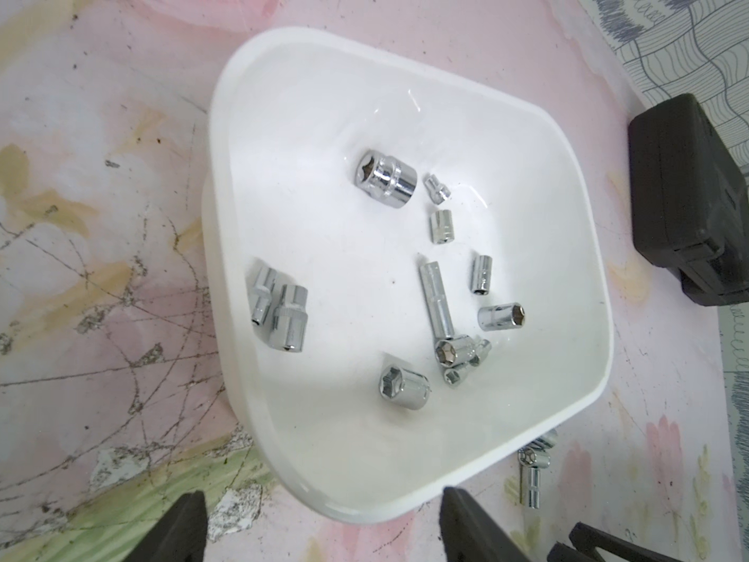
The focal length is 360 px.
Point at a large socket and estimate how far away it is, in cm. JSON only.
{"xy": [385, 180], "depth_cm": 20.5}
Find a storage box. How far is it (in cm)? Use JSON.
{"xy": [317, 137], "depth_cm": 18.7}
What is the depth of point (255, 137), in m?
0.174
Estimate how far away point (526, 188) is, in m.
0.245
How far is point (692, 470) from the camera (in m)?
0.422
